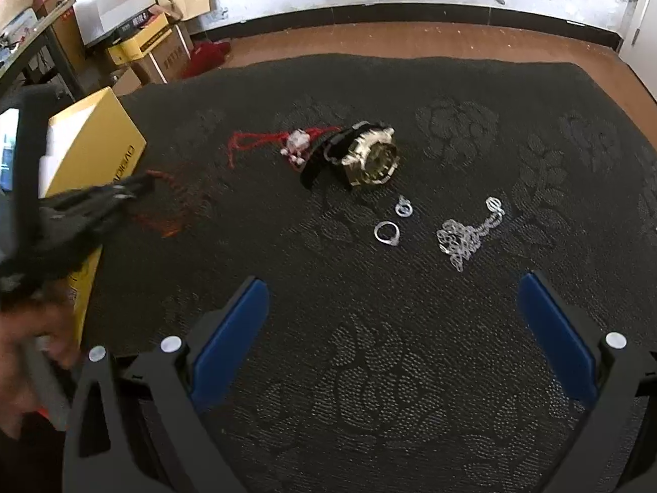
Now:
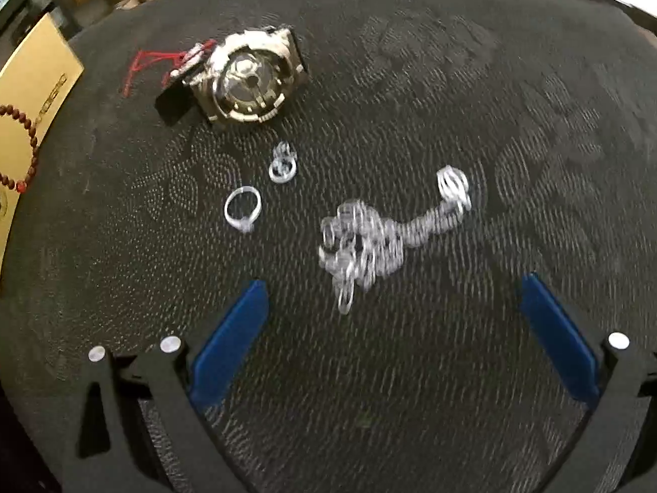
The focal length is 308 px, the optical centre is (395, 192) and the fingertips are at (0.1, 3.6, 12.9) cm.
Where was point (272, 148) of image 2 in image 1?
[391, 198]
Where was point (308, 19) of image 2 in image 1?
[377, 112]
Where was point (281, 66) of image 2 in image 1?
[392, 151]
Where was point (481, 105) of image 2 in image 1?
[498, 161]
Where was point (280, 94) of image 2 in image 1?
[391, 167]
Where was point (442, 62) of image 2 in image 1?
[470, 137]
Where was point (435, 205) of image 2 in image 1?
[488, 216]
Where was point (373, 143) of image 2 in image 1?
[449, 190]
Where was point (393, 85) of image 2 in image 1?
[448, 156]
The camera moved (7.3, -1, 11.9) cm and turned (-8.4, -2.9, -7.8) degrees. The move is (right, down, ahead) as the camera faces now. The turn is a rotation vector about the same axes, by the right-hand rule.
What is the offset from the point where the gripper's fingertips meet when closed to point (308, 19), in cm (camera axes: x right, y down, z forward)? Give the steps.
Match in image 1: (377, 112)
Lens distortion: too large to triangulate
Depth: about 19.3 cm
Right of the camera: about -6.3 cm
Down from the camera: about -12.6 cm
Offset = (right, down, depth) - fingertips = (-6.3, -12.6, 19.3) - (0.1, 3.6, 12.9) = (-6.4, -16.2, 6.4) cm
Would the fingertips close on that exact spot? no
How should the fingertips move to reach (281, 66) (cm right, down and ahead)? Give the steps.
Match in image 1: (392, 151)
Lens distortion: too large to triangulate
Depth: about 13.5 cm
Right of the camera: about -5.6 cm
Down from the camera: about -6.2 cm
Offset = (right, down, depth) - fingertips = (-5.6, -6.2, 13.5) - (0.1, 3.6, 12.9) = (-5.7, -9.8, 0.6) cm
Would the fingertips close on that exact spot? no
